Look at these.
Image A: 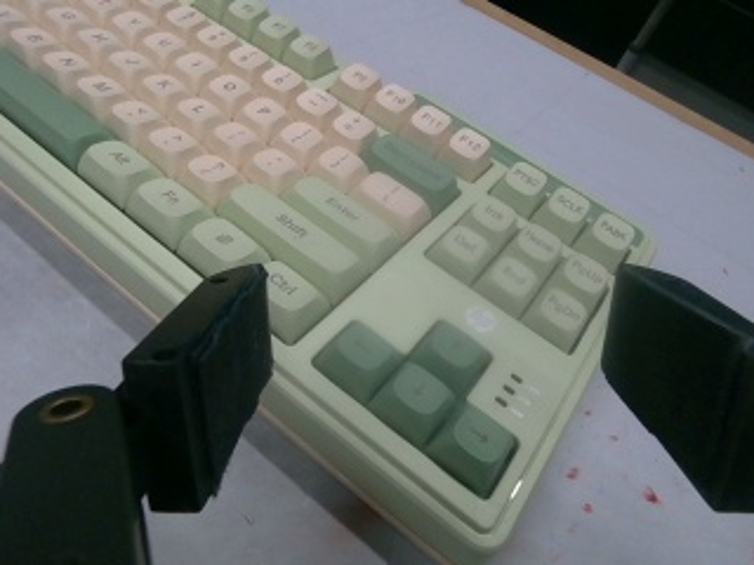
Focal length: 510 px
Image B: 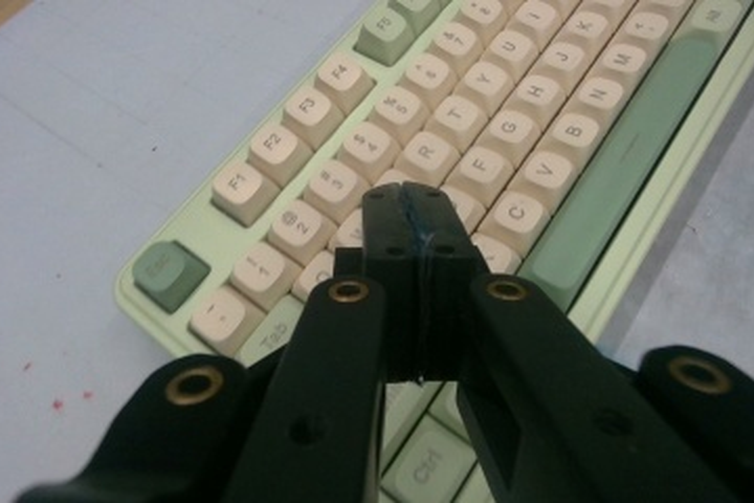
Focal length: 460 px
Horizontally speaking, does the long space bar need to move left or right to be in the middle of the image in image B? left
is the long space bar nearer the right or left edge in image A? left
